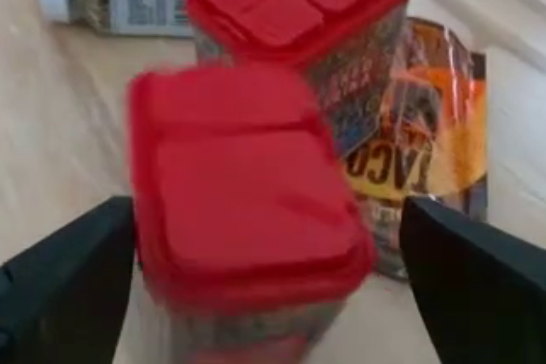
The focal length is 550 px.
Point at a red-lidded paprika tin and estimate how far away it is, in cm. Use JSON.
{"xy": [255, 252], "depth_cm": 10.3}
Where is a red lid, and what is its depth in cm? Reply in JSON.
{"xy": [283, 2], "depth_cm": 16.3}
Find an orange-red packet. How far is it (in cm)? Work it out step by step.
Position in the image: (422, 159)
Endpoints: (357, 148), (485, 146)
Size in the image = √((485 - 357)² + (148 - 146)²) = 128 px
Physical size ≈ 5.4 cm
Distance = focal length × physical size / size in the image = 550 × 5.4 / 128 = 23.2 cm
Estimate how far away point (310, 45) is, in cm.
15.7
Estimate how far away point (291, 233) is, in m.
0.107
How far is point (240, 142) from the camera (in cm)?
12.2
